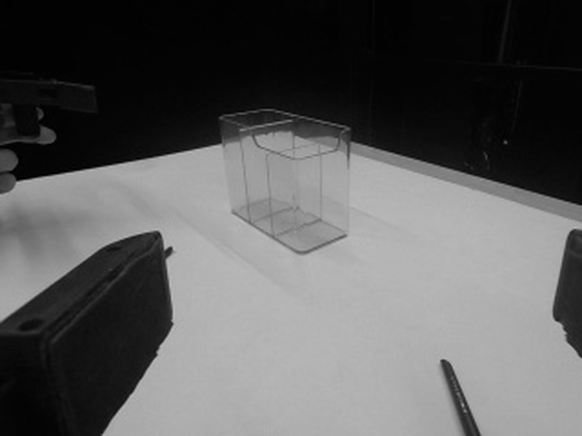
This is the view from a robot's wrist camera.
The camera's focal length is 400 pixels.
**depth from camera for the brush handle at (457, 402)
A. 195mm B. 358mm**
A

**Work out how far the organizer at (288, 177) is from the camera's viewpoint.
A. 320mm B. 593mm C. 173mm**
A

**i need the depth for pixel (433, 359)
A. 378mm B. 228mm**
B

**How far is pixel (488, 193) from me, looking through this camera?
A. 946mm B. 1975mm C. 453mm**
C

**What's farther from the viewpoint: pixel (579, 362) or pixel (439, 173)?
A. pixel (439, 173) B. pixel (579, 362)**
A

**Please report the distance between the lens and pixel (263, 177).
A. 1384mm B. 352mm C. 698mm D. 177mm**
B

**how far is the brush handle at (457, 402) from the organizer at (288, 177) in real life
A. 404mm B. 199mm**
B

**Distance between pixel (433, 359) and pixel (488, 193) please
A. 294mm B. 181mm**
A

